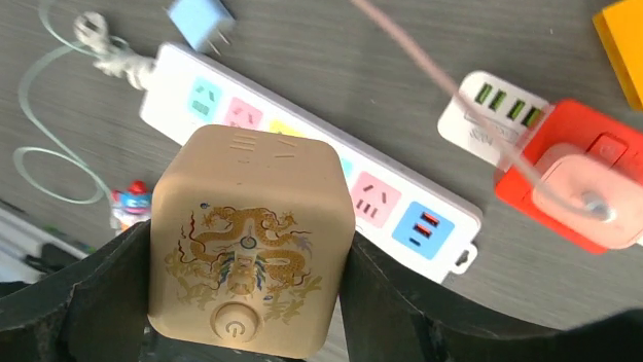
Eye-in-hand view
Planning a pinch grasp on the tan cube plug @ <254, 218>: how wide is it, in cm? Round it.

The tan cube plug @ <254, 218> is approximately 5 centimeters in width.

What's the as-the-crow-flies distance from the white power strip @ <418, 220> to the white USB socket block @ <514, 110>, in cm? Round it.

In the real scene, the white power strip @ <418, 220> and the white USB socket block @ <514, 110> are separated by 10 centimeters, point to point.

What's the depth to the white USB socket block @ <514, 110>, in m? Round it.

The white USB socket block @ <514, 110> is at a depth of 0.28 meters.

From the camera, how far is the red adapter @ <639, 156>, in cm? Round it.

Along the camera's viewing axis, the red adapter @ <639, 156> is 21 centimeters out.

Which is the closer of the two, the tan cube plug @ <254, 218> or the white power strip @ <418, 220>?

The nearer to the camera, of the tan cube plug @ <254, 218> and the white power strip @ <418, 220>, is the tan cube plug.

